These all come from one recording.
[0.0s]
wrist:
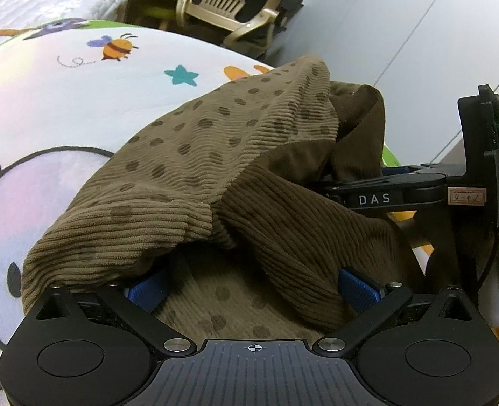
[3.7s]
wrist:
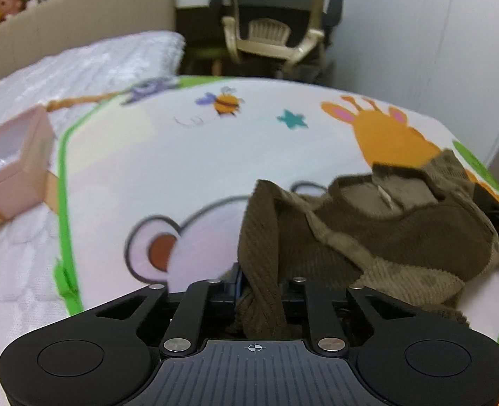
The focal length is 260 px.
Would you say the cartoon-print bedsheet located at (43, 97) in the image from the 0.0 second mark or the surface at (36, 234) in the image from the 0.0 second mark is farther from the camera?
the cartoon-print bedsheet located at (43, 97) in the image from the 0.0 second mark

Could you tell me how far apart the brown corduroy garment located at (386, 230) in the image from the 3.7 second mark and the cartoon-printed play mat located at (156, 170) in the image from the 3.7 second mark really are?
Somewhere around 0.229 m.

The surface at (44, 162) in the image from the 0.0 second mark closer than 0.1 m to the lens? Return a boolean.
False

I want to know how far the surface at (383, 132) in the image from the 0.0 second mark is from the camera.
Its depth is about 0.230 m.

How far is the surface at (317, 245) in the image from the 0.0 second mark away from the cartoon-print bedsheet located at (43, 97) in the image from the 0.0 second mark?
About 0.274 m, straight-line.

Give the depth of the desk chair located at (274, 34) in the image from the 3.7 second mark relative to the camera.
Approximately 1.000 m.

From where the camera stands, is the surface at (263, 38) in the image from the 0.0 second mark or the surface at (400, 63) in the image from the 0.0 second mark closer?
I'd say the surface at (400, 63) in the image from the 0.0 second mark.

